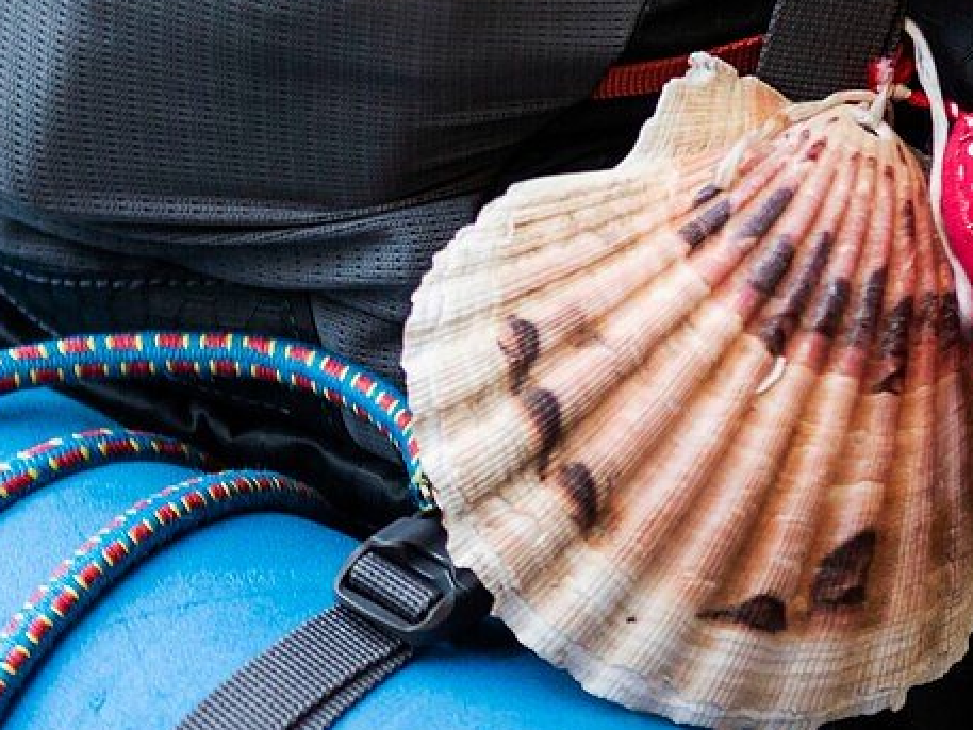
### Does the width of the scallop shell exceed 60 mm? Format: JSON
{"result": true}

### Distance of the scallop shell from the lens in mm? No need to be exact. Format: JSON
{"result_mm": 669}

